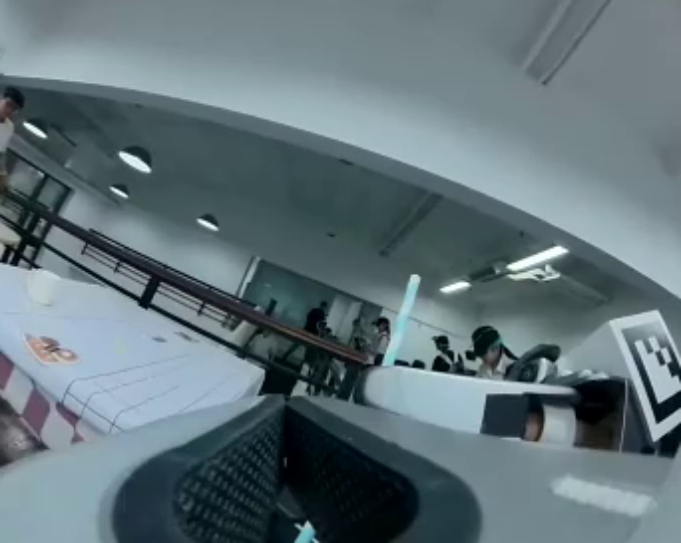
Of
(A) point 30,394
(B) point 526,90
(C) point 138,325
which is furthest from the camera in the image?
(B) point 526,90

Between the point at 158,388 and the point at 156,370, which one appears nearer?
the point at 158,388

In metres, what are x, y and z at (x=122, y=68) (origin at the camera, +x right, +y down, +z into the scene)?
(-1.786, -1.749, 1.799)

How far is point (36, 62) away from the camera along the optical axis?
176.3 centimetres

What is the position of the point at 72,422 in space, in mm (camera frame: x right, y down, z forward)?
(-484, 300, 396)

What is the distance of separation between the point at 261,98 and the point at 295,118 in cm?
30.5

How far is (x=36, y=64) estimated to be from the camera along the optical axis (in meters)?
1.756

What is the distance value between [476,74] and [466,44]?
1.049ft

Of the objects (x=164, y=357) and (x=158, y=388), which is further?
(x=164, y=357)

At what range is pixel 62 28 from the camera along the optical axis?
1.877 meters

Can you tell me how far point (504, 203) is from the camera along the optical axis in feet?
6.006

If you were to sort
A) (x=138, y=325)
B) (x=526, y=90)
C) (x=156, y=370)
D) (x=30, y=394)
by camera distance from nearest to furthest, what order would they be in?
(x=30, y=394)
(x=156, y=370)
(x=138, y=325)
(x=526, y=90)

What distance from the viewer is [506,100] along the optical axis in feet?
6.573

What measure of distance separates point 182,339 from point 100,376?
733 mm

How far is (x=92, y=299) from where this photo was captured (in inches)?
38.88

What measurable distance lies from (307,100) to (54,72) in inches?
104.44

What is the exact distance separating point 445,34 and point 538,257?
300.4 centimetres

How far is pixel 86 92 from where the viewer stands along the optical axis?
6.140 feet

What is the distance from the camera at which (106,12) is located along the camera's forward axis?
76.37 inches

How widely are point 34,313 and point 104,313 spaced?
38.6cm

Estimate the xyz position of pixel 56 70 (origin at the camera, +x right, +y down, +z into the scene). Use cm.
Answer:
(-269.8, -200.1, 175.8)

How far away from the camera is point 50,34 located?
185.4cm

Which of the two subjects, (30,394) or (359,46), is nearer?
(30,394)
